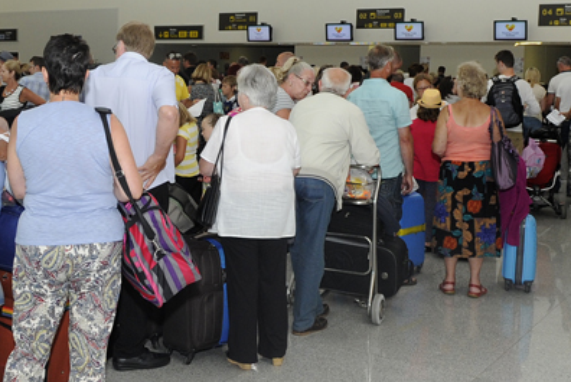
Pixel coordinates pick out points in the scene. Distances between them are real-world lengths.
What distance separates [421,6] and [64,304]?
1353 centimetres

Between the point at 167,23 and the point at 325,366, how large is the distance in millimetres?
14942

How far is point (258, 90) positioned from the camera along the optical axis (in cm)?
399

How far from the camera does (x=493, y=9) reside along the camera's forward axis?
14.9m

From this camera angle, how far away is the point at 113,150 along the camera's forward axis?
2.87m

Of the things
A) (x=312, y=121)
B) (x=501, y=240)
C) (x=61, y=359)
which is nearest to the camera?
(x=61, y=359)

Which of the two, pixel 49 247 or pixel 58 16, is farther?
pixel 58 16

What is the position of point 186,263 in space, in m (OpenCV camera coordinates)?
(-0.42, 0.30, 3.30)

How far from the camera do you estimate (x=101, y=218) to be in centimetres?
286

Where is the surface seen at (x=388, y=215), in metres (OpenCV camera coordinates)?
(0.66, 0.16, 5.14)

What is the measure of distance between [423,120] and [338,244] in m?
2.01

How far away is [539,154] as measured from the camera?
26.2 feet

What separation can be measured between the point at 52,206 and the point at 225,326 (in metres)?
1.73

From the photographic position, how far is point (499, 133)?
17.8ft

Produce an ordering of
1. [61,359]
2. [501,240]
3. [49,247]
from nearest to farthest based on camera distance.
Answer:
[49,247] < [61,359] < [501,240]

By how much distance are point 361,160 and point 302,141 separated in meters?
0.37

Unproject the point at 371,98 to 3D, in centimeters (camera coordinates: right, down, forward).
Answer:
(59, -64, 546)

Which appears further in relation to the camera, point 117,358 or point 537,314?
point 537,314

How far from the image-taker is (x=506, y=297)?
225 inches

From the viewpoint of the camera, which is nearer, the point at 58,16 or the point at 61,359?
the point at 61,359

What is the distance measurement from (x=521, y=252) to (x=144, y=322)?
9.61 ft

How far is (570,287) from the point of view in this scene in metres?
6.00

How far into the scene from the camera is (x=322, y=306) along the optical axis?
5091 mm
